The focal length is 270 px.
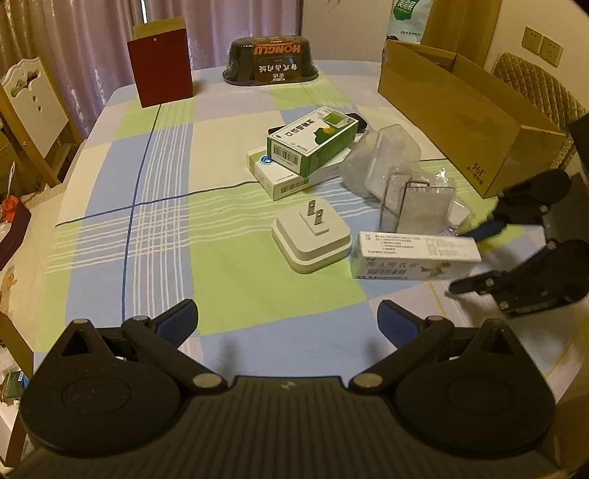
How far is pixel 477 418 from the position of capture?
0.038 m

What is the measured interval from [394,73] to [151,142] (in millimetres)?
456

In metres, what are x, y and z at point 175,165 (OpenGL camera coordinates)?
(-0.150, 0.092, -0.337)

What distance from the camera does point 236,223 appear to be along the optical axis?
280 mm

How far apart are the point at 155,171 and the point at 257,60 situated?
31.5cm

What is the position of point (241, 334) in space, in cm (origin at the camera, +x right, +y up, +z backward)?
(-3.8, -8.0, -20.9)

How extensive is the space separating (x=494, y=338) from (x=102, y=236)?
0.344m

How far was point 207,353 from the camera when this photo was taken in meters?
0.197

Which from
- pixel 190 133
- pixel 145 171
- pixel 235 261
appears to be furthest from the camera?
pixel 190 133

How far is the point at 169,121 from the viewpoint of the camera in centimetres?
40.9

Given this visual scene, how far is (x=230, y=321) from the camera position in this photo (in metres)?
0.215

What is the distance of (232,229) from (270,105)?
0.276 m

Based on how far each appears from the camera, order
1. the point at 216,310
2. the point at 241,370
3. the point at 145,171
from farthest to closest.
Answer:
the point at 145,171
the point at 216,310
the point at 241,370

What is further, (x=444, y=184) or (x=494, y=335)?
(x=444, y=184)

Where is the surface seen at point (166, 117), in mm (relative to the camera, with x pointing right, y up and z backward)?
(-213, 207, -418)

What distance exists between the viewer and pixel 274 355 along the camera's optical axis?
199 mm

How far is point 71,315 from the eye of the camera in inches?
7.91

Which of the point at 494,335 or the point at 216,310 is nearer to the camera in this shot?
the point at 494,335

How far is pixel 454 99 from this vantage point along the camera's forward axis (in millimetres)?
319

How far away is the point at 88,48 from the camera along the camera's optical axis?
2.891 feet

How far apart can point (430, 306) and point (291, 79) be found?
0.498 m

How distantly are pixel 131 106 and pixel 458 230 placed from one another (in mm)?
602

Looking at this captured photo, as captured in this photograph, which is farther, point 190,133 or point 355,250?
point 190,133
